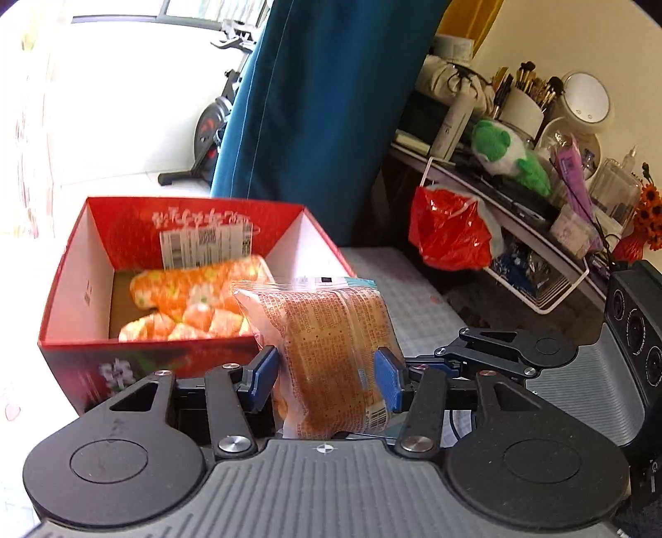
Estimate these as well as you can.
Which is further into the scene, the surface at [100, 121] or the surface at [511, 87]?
The surface at [100, 121].
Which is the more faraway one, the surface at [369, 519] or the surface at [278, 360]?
The surface at [278, 360].
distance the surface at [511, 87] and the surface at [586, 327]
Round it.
About 77 centimeters.
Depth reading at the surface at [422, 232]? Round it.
About 49 centimeters.
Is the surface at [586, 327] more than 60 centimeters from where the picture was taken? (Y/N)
Y.
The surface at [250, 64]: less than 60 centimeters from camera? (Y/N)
Y.
